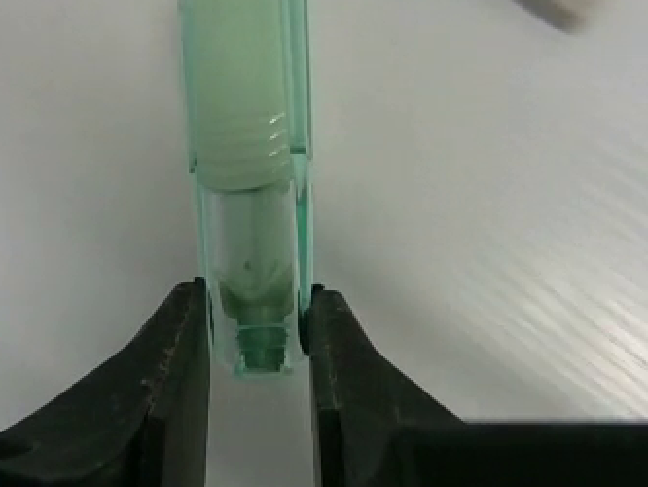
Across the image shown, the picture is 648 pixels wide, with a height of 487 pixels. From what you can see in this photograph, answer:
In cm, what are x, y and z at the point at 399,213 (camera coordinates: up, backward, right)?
(0.7, -18.0, 1.8)

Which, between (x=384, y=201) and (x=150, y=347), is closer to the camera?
(x=150, y=347)

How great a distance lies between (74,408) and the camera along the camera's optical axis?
0.290 feet

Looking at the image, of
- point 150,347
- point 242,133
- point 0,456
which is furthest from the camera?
point 242,133

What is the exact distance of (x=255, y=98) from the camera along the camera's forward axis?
0.482ft

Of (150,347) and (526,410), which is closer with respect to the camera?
(150,347)

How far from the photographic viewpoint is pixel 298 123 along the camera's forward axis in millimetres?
149

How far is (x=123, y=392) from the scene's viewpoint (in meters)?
0.09

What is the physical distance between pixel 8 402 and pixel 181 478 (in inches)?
3.86

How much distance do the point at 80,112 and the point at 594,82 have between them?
0.411 ft

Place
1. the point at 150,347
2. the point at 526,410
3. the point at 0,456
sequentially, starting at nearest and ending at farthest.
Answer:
the point at 0,456, the point at 150,347, the point at 526,410

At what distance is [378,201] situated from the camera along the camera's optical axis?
18.0 cm

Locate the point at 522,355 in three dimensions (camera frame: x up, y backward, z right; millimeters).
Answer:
(-25, -174, 45)

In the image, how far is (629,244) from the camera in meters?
0.17

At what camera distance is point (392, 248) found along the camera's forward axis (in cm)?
17.9

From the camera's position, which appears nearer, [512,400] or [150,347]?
[150,347]

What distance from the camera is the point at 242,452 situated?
0.18 m

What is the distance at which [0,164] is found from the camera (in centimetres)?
19.2

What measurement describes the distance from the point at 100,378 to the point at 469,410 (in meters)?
0.10

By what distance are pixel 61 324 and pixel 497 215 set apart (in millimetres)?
109

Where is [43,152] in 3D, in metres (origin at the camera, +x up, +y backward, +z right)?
(0.023, -0.191, -0.072)

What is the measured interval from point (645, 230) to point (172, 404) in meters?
0.12

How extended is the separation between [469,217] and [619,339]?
0.04m
